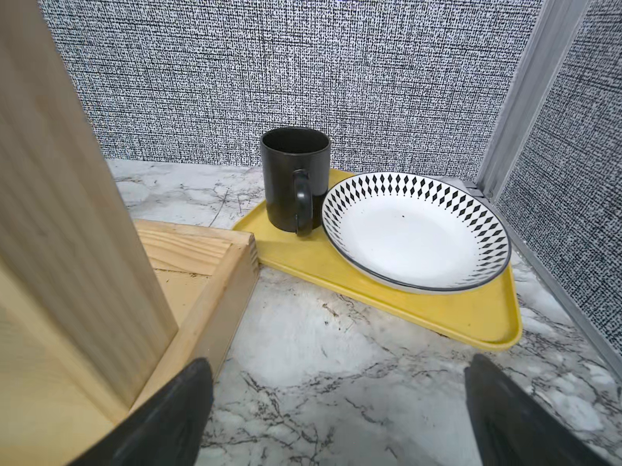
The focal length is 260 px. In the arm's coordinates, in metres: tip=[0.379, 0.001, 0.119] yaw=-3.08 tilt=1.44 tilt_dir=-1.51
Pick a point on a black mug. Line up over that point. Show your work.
Black mug: at (294, 185)
Spot straight below the gripper: below the image
Gap right in the image ≈ -0.042 m
Gap up in the image ≈ 0.174 m
Image right, in the arm's axes = (cos(yaw), sin(yaw)) = (cos(-3.08), sin(-3.08)) = (-0.998, -0.062)
Image up, in the arm's axes = (-sin(yaw), cos(yaw)) = (0.062, -0.998)
Move = gap right · image right + gap up · image up = -0.042 · (-0.998, -0.062) + 0.174 · (0.062, -0.998) = (0.053, -0.171) m
Goal = tip + move = (0.379, 0.001) + (0.053, -0.171) = (0.432, -0.170) m
Distance to move = √(0.053² + (-0.171)²) = 0.179 m
Lined up already (within 0.02 m)? 0.179 ≥ 0.02, so no
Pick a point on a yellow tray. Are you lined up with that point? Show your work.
Yellow tray: at (450, 319)
Spot straight below the gripper: below the image
Gap right in the image ≈ 0.102 m
Gap up in the image ≈ 0.098 m
Image right, in the arm's axes = (cos(yaw), sin(yaw)) = (cos(-3.08), sin(-3.08)) = (-0.998, -0.062)
Image up, in the arm's axes = (-sin(yaw), cos(yaw)) = (0.062, -0.998)
Move = gap right · image right + gap up · image up = 0.102 · (-0.998, -0.062) + 0.098 · (0.062, -0.998) = (-0.096, -0.104) m
Goal = tip + move = (0.379, 0.001) + (-0.096, -0.104) = (0.283, -0.103) m
Distance to move = √((-0.096)² + (-0.104)²) = 0.142 m
Lined up (within 0.02 m)? 0.142 ≥ 0.02, so no
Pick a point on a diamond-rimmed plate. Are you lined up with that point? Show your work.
Diamond-rimmed plate: at (413, 233)
Spot straight below the gripper: below the image
Gap right in the image ≈ 0.093 m
Gap up in the image ≈ 0.205 m
Image right, in the arm's axes = (cos(yaw), sin(yaw)) = (cos(-3.08), sin(-3.08)) = (-0.998, -0.062)
Image up, in the arm's axes = (-sin(yaw), cos(yaw)) = (0.062, -0.998)
Move = gap right · image right + gap up · image up = 0.093 · (-0.998, -0.062) + 0.205 · (0.062, -0.998) = (-0.080, -0.210) m
Goal = tip + move = (0.379, 0.001) + (-0.080, -0.210) = (0.299, -0.209) m
Distance to move = √((-0.080)² + (-0.210)²) = 0.225 m
Lined up (within 0.02 m)? 0.225 ≥ 0.02, so no
